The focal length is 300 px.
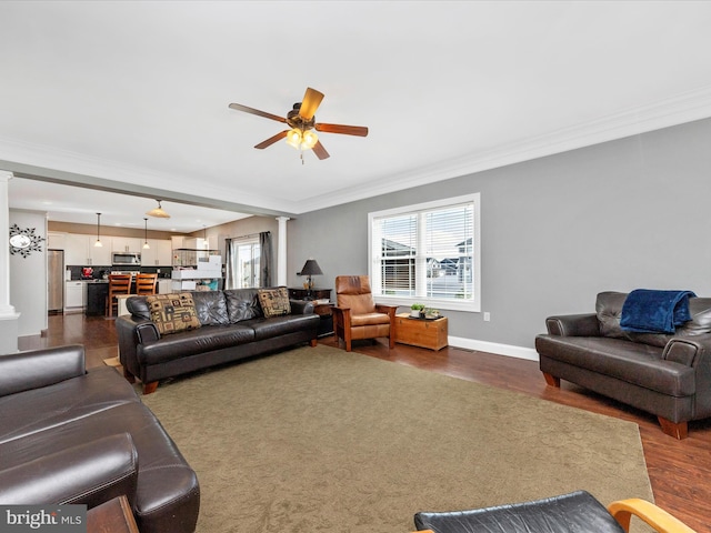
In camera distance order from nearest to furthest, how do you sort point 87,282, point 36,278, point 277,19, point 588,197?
point 277,19 → point 588,197 → point 36,278 → point 87,282

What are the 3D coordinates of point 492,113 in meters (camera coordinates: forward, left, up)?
(2.94, -1.34, 1.49)

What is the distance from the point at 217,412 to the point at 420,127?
129 inches

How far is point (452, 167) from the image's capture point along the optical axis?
4215mm

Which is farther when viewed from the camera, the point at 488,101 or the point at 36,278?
the point at 36,278

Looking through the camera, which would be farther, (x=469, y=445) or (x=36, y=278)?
(x=36, y=278)

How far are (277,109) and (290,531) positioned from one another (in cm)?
306

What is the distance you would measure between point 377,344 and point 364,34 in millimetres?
3665

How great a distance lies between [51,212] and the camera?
23.9ft

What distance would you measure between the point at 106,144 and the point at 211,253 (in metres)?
6.10

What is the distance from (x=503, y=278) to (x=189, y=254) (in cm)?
951

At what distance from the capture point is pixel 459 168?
13.7ft

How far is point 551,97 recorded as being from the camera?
2.67 m

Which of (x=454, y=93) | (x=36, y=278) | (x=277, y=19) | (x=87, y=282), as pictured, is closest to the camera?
(x=277, y=19)

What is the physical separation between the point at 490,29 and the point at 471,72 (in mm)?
417

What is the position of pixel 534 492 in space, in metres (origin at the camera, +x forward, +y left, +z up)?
(1.51, -0.90, -1.13)

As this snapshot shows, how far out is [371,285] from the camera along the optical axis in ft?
17.2

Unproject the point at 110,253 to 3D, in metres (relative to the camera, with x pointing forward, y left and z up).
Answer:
(9.17, 7.47, 0.39)

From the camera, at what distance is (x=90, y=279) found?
346 inches

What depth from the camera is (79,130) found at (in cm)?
320

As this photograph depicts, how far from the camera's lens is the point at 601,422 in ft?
7.09

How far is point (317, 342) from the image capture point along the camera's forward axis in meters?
4.52

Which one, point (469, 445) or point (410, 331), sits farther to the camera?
point (410, 331)
